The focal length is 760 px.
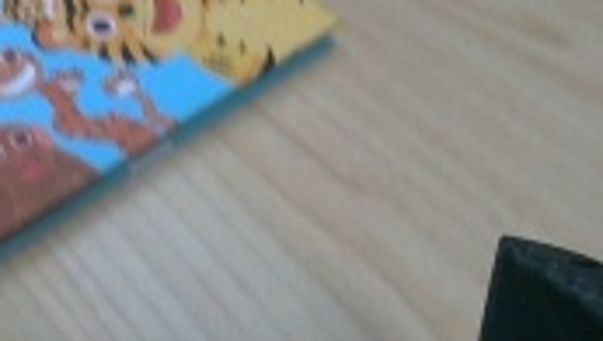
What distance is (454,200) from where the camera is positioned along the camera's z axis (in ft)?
0.66

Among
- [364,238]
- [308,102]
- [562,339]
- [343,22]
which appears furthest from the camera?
[343,22]

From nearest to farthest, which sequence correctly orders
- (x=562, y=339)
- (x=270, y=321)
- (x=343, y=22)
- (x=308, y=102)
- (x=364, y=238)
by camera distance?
(x=562, y=339) < (x=270, y=321) < (x=364, y=238) < (x=308, y=102) < (x=343, y=22)

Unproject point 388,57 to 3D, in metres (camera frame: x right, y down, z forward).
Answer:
(0.023, -0.032, 0.230)

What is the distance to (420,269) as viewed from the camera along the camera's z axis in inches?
7.29

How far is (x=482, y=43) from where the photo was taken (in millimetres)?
243

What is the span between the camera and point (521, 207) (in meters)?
0.21

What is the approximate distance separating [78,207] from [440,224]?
88 millimetres

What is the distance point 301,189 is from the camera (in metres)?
0.19

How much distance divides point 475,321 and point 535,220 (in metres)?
0.04

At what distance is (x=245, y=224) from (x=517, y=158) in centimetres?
7.9

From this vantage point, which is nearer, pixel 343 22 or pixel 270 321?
pixel 270 321

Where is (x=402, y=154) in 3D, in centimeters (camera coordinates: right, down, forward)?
(2.5, -0.4, 20.7)

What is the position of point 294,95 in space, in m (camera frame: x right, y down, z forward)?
(-0.003, -0.020, 0.212)

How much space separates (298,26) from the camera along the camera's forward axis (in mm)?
215

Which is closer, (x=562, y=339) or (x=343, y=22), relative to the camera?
(x=562, y=339)

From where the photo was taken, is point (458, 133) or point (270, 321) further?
point (458, 133)

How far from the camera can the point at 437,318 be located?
0.18 meters

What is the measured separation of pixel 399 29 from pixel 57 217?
0.12 meters

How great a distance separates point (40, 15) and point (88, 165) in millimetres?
52

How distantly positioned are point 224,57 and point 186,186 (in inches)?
1.49

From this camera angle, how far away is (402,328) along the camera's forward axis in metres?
0.17

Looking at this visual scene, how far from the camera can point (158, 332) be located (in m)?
0.16
